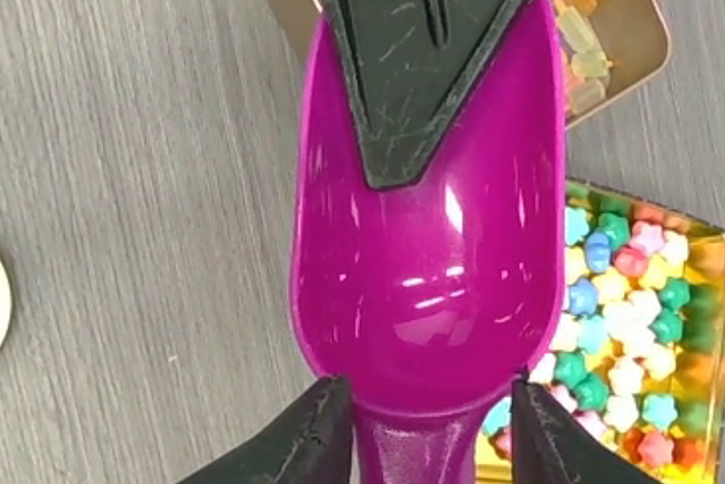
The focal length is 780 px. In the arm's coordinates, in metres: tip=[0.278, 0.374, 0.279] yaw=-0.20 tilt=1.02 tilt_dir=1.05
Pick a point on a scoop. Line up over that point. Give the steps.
Scoop: at (427, 281)
Spot straight below the gripper: (417, 397)
Gap right in the picture ≈ 0.009 m
Gap up in the picture ≈ 0.024 m
Picture right, in the arm's axes = (cos(yaw), sin(yaw)) = (cos(-0.20), sin(-0.20)) = (0.980, -0.199)
Picture up, in the arm's axes = (-sin(yaw), cos(yaw)) = (0.199, 0.980)
Move = gap right * picture right + gap up * picture up = 0.009 * (0.980, -0.199) + 0.024 * (0.199, 0.980) = (0.014, 0.022) m
New position = tip + move = (0.278, 0.374) + (0.014, 0.022) = (0.292, 0.396) m
Length of the move = sqrt(0.014^2 + 0.022^2) = 0.026 m
Lined up to begin with (within 0.02 m)? 0.026 >= 0.02, so no
